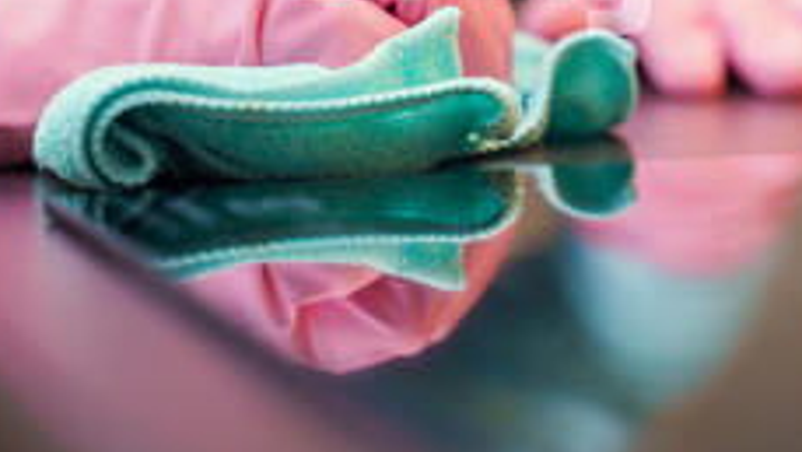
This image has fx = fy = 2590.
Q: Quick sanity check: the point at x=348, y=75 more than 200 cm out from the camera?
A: No.
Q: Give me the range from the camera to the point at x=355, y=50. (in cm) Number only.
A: 78.7
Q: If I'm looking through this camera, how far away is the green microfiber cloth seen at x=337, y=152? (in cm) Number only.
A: 78.7
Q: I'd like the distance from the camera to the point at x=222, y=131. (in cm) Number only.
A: 77.1
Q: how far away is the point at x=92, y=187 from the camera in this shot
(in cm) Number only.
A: 78.5
